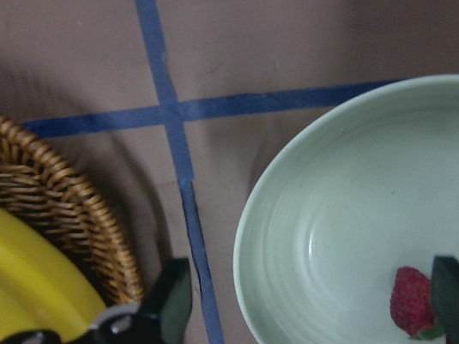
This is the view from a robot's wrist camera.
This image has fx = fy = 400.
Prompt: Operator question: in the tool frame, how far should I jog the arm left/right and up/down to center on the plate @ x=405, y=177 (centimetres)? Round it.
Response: Aligning the claw with the plate @ x=405, y=177 in gripper coordinates takes 5 cm right and 3 cm up.

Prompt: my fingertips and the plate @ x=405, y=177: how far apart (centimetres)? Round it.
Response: Distance from the claw tips to the plate @ x=405, y=177 is estimated at 8 cm.

